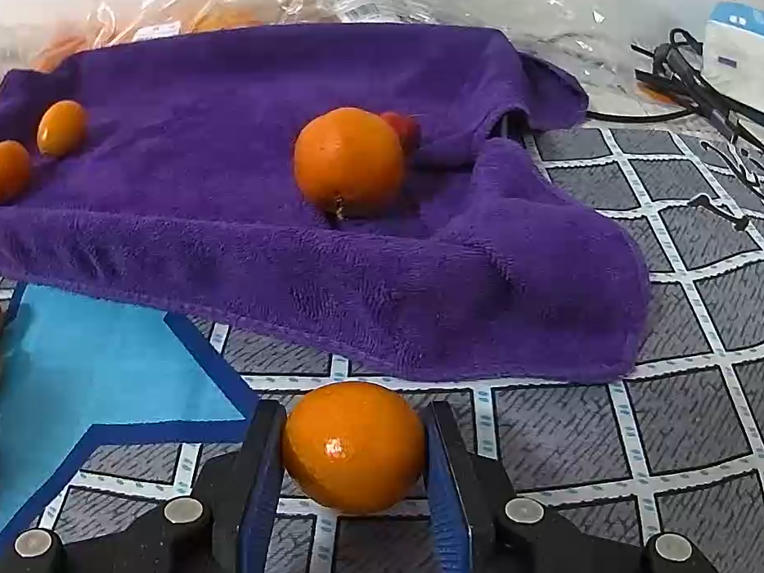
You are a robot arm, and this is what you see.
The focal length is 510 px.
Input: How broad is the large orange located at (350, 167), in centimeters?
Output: 4.1 cm.
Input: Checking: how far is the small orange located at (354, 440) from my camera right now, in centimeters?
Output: 9.7 cm.
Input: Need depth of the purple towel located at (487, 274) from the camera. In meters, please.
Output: 0.132 m.
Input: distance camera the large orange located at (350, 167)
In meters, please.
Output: 0.174 m.
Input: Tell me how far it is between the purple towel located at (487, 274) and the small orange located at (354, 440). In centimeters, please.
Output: 6.0 cm.
